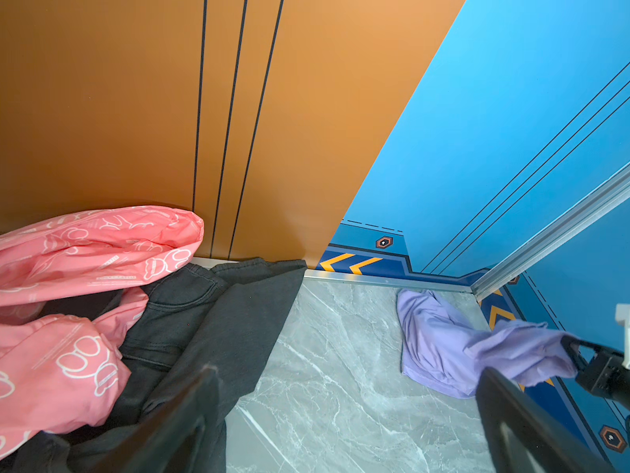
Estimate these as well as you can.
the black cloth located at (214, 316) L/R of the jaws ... Left
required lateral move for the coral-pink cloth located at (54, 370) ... Left
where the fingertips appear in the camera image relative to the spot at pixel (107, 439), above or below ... Above
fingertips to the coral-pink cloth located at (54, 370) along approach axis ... 120 mm
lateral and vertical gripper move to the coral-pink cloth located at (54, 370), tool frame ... Left 296 mm and down 146 mm
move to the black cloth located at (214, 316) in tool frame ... Left 214 mm, down 210 mm and forward 258 mm
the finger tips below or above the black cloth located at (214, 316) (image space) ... Below
